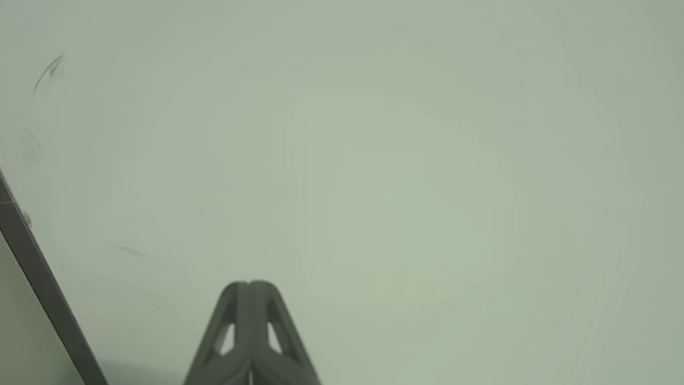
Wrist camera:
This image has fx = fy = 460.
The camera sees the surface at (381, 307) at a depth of 61 centimetres.
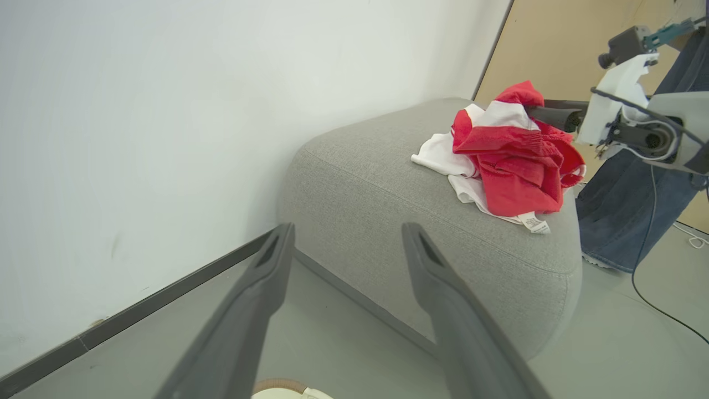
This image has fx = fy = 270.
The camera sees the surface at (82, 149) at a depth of 33 centimetres.
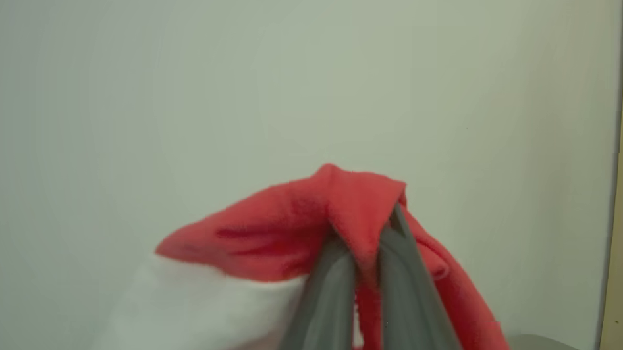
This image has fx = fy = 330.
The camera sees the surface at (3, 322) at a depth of 48 centimetres.
